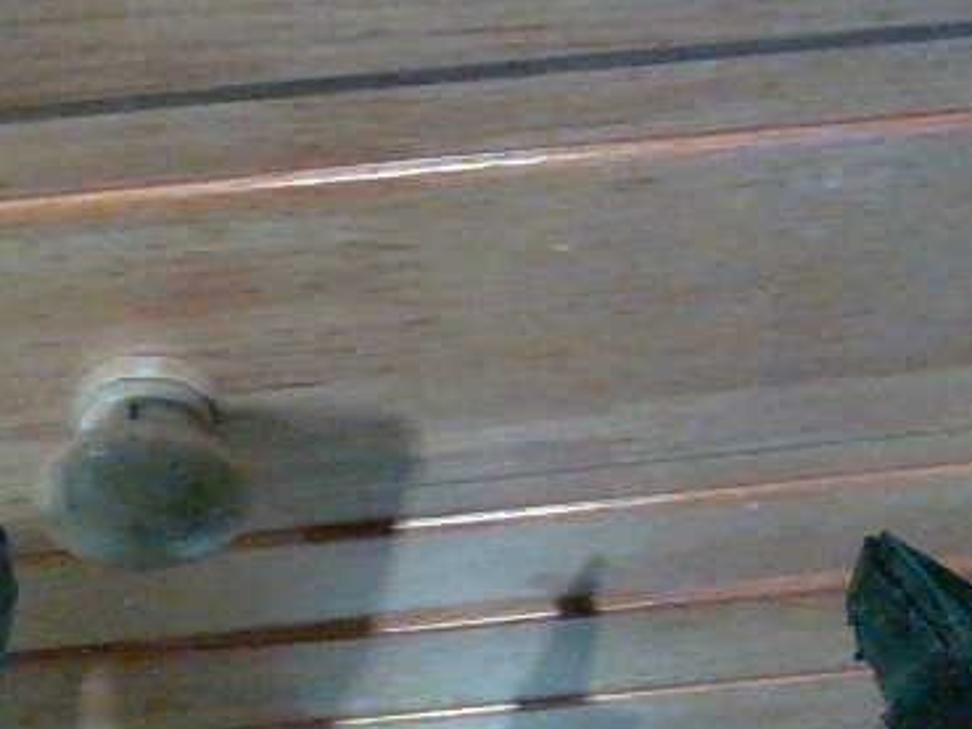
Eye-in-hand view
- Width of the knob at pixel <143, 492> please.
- Around 0.8 in
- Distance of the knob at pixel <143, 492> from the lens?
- Around 4.5 in
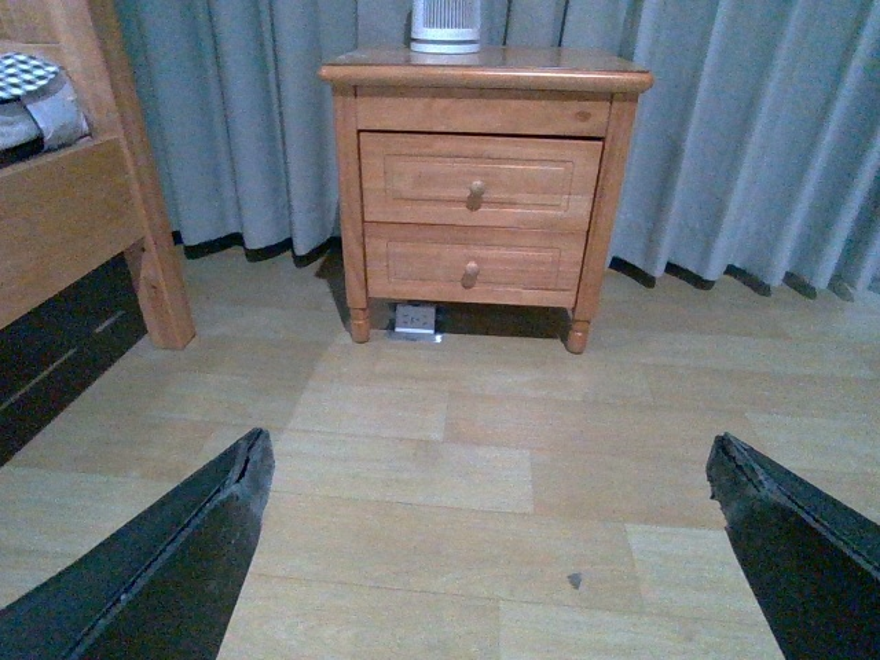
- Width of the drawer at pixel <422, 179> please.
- Around 5.5 in
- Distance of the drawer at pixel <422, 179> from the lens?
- Around 34.1 in
